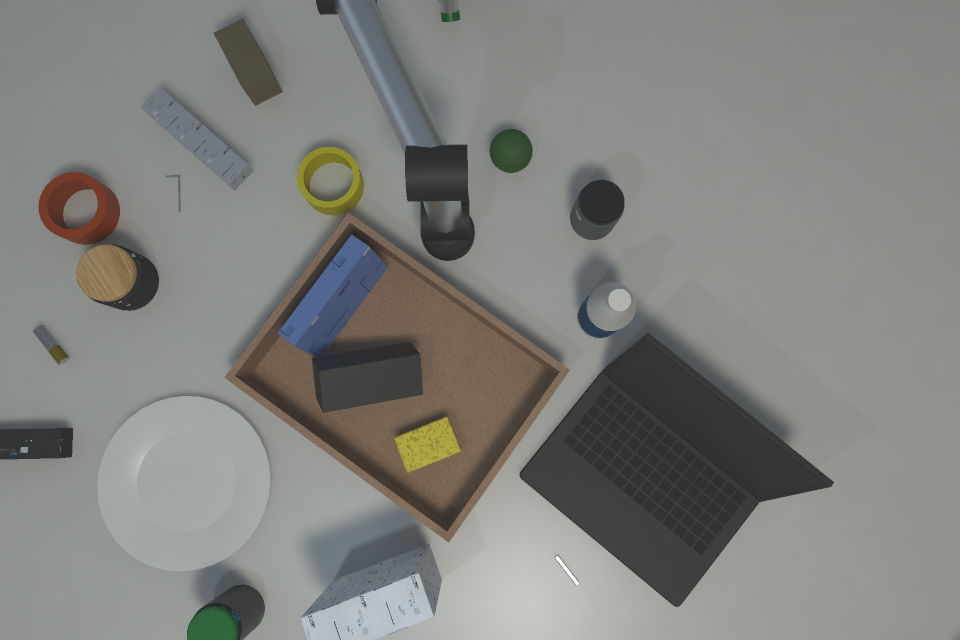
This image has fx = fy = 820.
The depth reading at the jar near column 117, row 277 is 117 centimetres.
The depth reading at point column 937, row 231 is 128 centimetres.
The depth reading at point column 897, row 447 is 124 centimetres.
